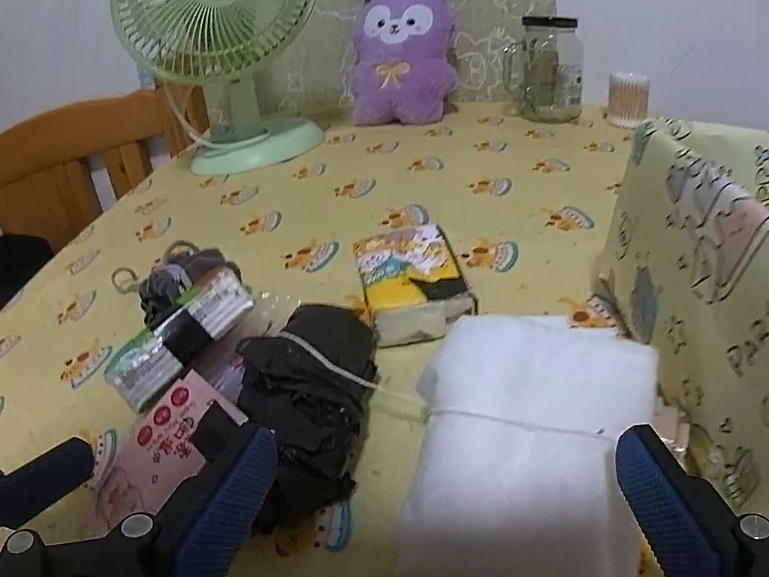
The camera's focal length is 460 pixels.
camera range to the yellow patterned box at x=417, y=292 (millimetres) ... 212
width of the yellow patterned box at x=417, y=292 in scene (millimetres) ... 50
